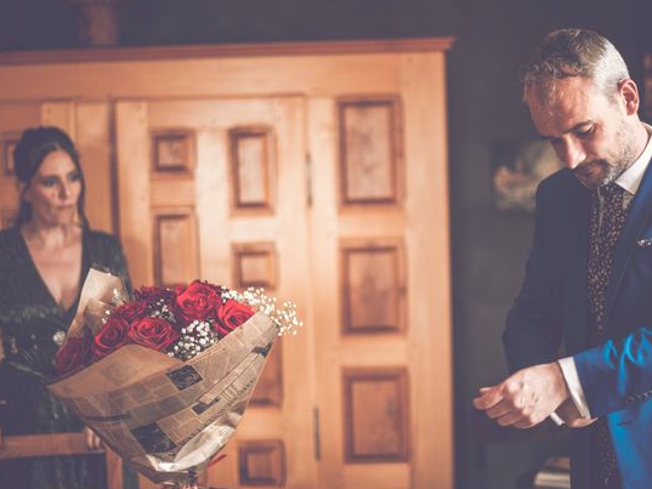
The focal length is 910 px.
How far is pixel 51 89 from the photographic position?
3.34 m

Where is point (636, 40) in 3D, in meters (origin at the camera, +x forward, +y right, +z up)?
(3.79, 1.30, 0.85)

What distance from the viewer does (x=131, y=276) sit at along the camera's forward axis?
335cm

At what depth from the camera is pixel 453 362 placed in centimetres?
385

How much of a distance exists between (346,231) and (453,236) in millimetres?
675

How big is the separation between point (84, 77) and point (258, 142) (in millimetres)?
678

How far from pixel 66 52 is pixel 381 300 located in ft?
4.79

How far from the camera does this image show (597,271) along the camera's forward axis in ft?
6.36

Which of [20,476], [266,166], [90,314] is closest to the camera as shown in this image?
[90,314]

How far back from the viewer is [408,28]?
12.5ft

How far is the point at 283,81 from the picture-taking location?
333 cm

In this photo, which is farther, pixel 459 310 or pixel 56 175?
pixel 459 310

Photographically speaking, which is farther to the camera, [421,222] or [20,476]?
[421,222]

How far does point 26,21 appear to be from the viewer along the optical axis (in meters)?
3.85

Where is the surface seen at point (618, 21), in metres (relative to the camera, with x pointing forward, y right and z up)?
(3.79, 1.22, 0.93)

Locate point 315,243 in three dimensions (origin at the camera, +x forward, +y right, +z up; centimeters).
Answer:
(336, -4, 0)

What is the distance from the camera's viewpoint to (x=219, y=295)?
67.2 inches

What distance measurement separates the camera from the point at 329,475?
3390mm

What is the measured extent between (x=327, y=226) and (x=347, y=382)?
59 cm

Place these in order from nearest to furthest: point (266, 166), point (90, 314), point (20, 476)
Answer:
point (90, 314)
point (20, 476)
point (266, 166)

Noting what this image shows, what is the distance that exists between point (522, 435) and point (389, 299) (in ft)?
2.62

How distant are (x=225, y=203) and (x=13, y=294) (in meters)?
0.82

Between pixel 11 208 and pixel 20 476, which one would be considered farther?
pixel 11 208
